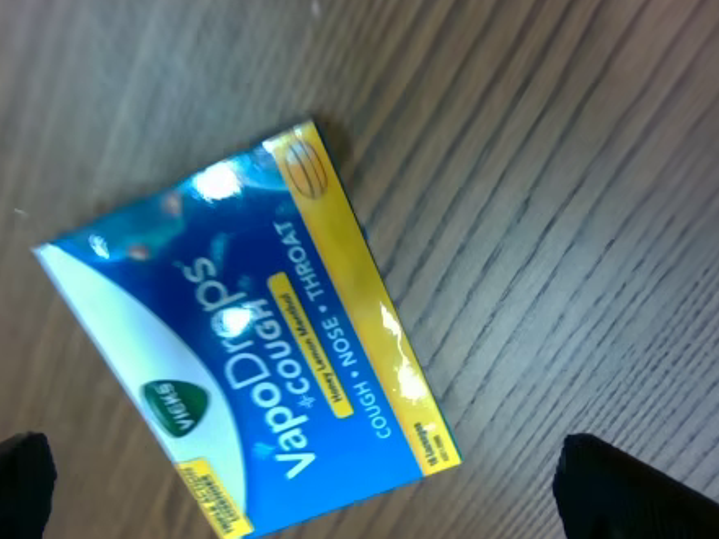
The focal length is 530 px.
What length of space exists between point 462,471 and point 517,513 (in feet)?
0.100

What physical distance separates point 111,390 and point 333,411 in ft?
0.267

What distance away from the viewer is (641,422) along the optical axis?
19.8cm

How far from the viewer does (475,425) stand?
0.632 ft

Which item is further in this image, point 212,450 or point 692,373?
point 692,373

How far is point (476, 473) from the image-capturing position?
0.657 feet

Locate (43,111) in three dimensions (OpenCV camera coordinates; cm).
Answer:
(-9.1, -4.6, 14.3)

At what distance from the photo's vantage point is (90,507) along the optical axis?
0.628 ft

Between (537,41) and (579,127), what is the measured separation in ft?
0.091

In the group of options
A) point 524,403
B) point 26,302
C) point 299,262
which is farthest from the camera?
point 524,403

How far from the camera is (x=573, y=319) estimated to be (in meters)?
0.182

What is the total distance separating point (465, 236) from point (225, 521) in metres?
0.117

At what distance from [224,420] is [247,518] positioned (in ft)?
0.124

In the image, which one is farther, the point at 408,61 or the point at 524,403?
the point at 524,403

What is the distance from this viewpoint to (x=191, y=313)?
139 mm

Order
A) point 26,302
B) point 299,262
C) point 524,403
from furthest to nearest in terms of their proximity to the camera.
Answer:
point 524,403 → point 26,302 → point 299,262

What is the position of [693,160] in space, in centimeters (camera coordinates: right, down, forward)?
(9.7, -3.2, 16.7)

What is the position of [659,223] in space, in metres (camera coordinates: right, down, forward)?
(0.091, -0.014, 0.173)

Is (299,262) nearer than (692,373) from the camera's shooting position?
Yes

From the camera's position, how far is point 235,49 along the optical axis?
0.143m

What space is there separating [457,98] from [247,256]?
7.5cm

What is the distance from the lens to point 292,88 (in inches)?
5.84

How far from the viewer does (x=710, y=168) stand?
0.552 ft
